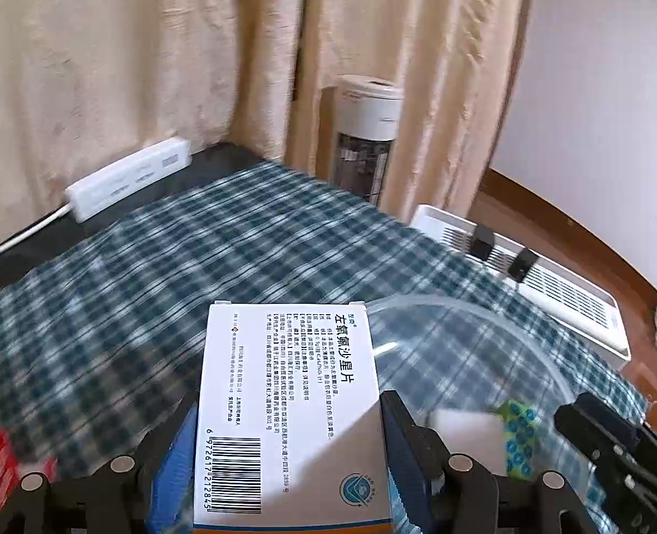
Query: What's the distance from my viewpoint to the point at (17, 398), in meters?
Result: roughly 0.17 m
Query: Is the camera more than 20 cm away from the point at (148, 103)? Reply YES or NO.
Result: YES
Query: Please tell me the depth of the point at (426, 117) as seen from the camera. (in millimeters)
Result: roughly 789 mm
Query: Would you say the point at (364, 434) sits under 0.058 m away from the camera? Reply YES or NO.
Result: NO
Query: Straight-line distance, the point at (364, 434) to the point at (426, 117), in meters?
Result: roughly 0.86 m
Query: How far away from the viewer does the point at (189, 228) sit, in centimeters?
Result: roughly 34 cm
